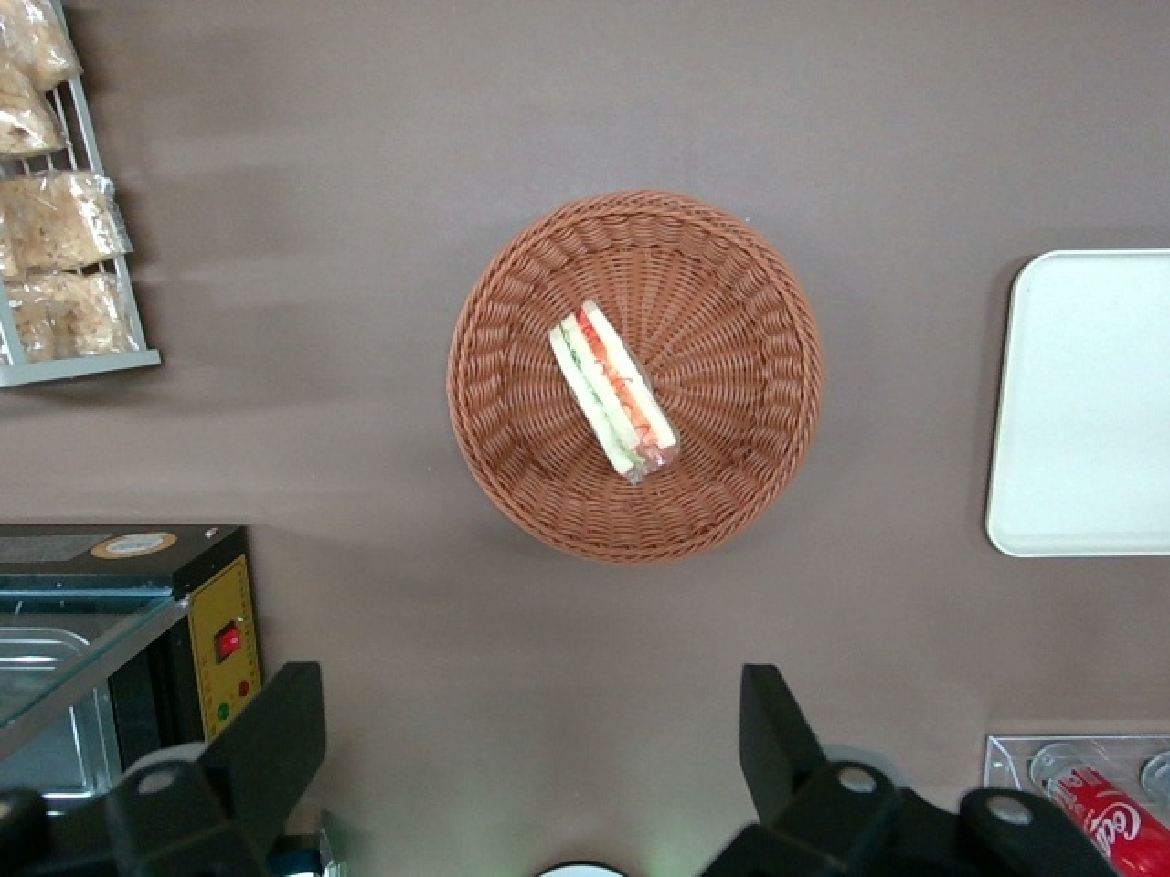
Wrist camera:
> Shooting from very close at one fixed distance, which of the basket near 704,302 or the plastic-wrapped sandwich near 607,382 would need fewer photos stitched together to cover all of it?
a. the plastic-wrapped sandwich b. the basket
a. the plastic-wrapped sandwich
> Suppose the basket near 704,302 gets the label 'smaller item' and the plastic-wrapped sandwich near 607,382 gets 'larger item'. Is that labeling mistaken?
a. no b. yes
b. yes
